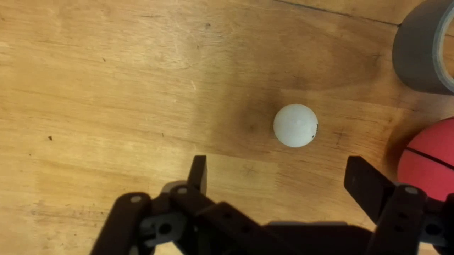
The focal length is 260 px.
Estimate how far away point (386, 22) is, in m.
0.244
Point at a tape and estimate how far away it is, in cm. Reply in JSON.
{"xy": [420, 68], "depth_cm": 22.2}
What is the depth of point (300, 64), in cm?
25.0
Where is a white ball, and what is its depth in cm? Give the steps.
Position in the image: (295, 126)
Edge pixels: (273, 125), (317, 125)
Size in pixels = 317 - 273 = 44 px
Real size ≈ 3.8 cm
Depth = focal length · real size / size in pixels = 260 · 3.8 / 44 = 22.5 cm
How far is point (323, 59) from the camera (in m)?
0.249
